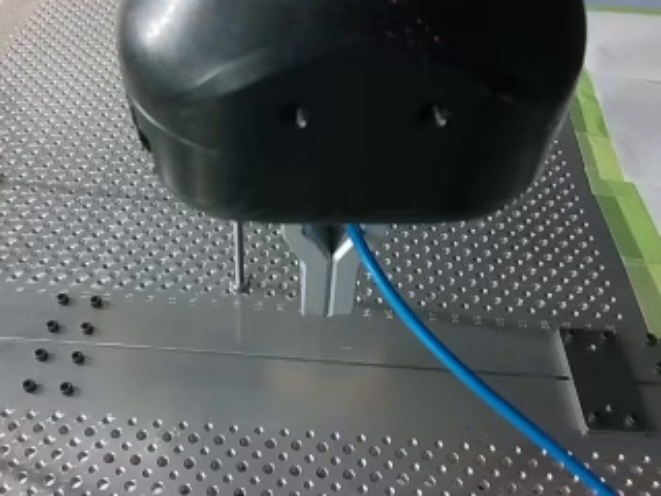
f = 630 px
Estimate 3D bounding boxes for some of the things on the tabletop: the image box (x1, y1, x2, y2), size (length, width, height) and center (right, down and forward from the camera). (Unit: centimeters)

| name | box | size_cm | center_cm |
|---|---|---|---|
| thin metal rod | [231, 221, 248, 291] | [1.7, 1.2, 6.5] | [-8.3, 1.1, 56.6] |

